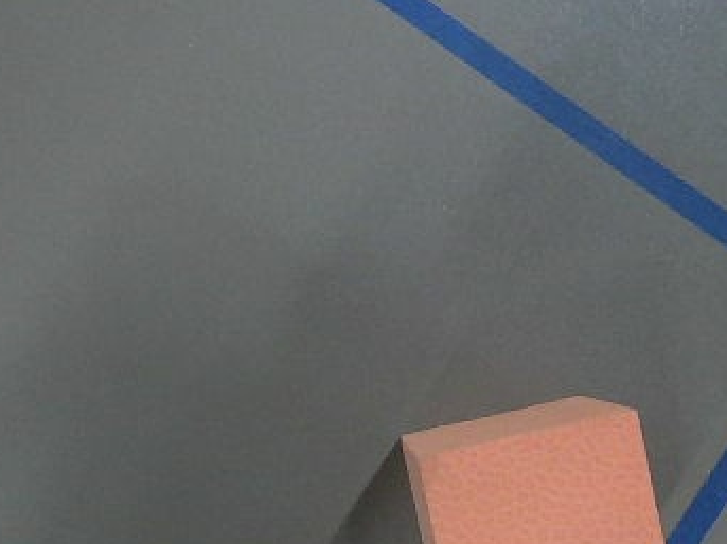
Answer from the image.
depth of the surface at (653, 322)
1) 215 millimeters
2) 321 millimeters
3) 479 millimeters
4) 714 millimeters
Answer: 2
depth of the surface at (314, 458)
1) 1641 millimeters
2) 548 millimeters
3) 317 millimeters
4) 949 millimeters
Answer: 3
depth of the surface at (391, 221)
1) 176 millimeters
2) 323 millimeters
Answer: 2
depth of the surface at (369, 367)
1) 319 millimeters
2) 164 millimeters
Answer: 1
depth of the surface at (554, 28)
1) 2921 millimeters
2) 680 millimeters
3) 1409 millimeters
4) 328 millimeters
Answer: 4
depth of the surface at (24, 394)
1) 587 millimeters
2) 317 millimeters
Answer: 2
